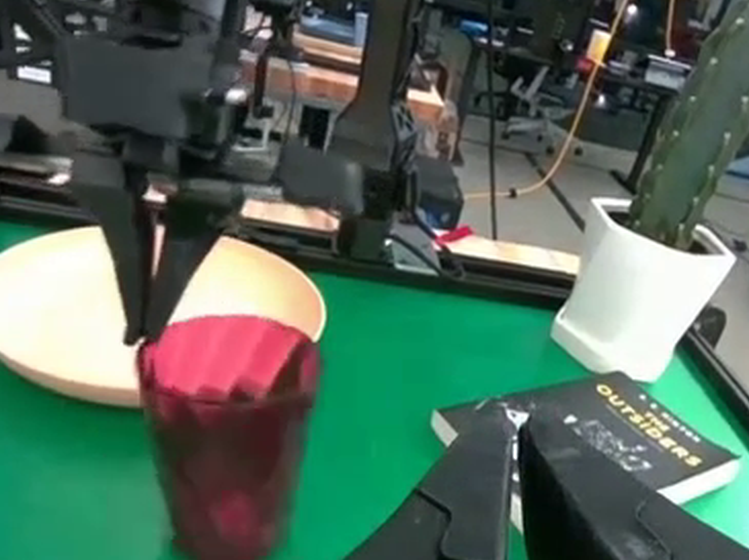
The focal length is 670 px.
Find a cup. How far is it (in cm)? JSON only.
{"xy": [228, 437], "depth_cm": 30.0}
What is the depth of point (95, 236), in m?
0.559
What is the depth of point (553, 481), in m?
0.078
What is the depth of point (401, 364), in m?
0.560
